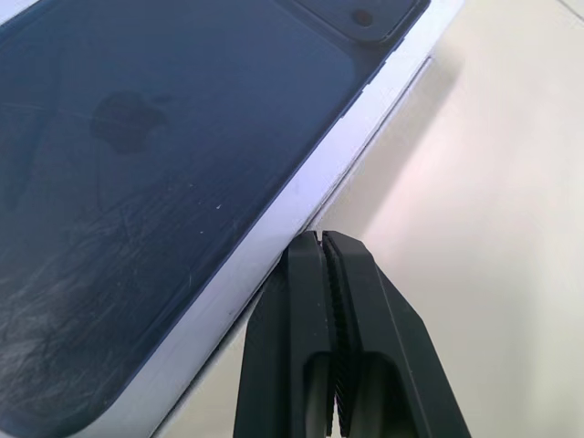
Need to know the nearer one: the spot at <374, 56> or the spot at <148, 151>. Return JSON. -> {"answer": "spot at <148, 151>"}
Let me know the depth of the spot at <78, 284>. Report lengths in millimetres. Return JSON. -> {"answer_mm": 80}
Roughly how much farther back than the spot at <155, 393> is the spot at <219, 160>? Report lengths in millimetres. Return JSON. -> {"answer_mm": 26}
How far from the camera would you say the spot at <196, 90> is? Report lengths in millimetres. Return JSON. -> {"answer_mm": 100}
